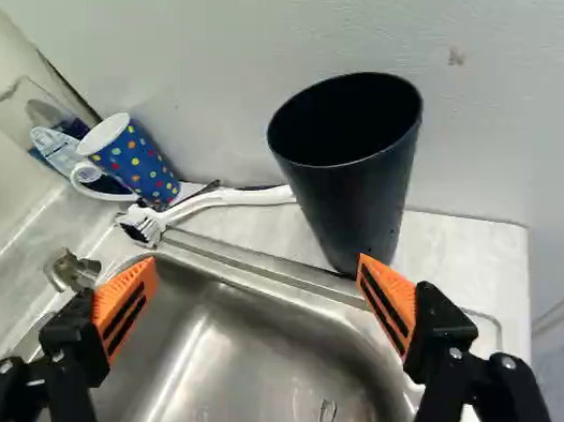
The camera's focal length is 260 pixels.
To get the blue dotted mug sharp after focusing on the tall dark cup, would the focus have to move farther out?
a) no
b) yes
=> b
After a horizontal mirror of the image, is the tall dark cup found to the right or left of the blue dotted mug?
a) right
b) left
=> b
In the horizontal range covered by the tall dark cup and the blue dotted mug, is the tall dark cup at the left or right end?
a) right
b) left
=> a
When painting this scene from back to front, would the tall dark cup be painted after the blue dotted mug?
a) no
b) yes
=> b
